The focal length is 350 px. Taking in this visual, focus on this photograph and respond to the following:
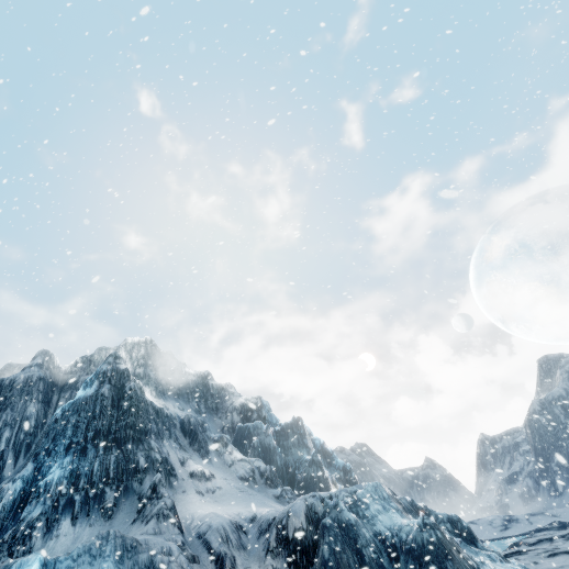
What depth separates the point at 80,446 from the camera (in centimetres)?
2176

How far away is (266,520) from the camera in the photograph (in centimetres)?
1661

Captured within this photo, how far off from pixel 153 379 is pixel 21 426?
40.9 ft

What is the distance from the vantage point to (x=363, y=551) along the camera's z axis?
13.8 metres

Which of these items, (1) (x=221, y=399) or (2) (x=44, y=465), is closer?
(2) (x=44, y=465)

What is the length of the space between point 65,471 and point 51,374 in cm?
2116

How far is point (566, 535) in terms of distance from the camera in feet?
87.3

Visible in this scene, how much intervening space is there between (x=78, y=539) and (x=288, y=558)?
1105 centimetres

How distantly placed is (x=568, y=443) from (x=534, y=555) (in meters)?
68.5

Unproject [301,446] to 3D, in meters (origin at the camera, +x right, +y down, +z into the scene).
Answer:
(1.58, 16.45, 34.05)

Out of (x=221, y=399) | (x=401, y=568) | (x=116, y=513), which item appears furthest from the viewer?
(x=221, y=399)

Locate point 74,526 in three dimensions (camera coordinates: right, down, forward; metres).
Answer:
(-11.22, 13.05, 17.38)

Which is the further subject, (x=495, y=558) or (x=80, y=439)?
(x=80, y=439)

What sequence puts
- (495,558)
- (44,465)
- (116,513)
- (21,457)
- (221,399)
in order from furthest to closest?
(221,399), (21,457), (44,465), (116,513), (495,558)

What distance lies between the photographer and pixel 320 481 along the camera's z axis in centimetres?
2891

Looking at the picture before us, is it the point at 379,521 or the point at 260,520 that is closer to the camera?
the point at 379,521

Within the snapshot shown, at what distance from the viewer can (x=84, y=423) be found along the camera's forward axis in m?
23.2

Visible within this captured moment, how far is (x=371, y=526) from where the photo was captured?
15332 millimetres

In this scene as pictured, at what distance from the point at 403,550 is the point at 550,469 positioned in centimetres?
8155

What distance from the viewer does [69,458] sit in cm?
2091

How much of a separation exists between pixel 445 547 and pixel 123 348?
128 ft

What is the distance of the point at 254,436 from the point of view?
34058 mm

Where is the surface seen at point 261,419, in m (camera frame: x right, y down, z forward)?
(-2.58, 15.15, 37.56)
